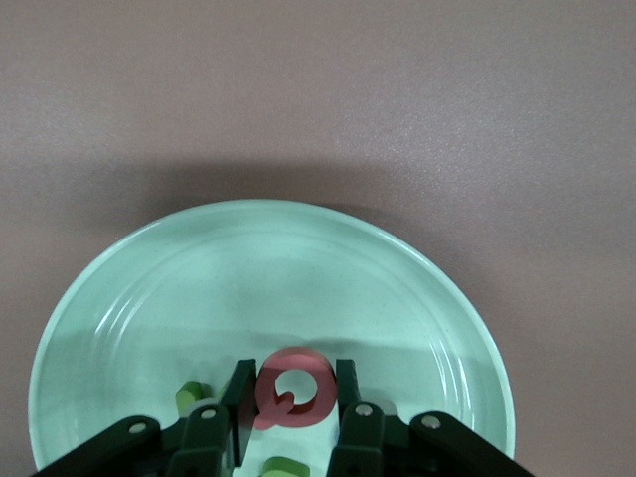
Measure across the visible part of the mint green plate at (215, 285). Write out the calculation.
Physical span ≈ 17.6 cm
Edge pixels: (43, 336), (484, 325)
Span in the image = √((484 - 43)² + (336 - 325)²) = 441 px
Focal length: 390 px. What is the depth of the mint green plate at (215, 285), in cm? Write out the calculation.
Distance from the camera = focal length × physical span / span in the image = 390 × 17.6 / 441 = 15.6 cm
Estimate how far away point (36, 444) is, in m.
0.163
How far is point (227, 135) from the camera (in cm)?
16.0
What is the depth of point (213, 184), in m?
0.164
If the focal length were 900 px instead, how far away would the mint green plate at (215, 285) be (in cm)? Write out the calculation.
Distance from the camera = focal length × physical span / span in the image = 900 × 17.6 / 441 = 35.9 cm
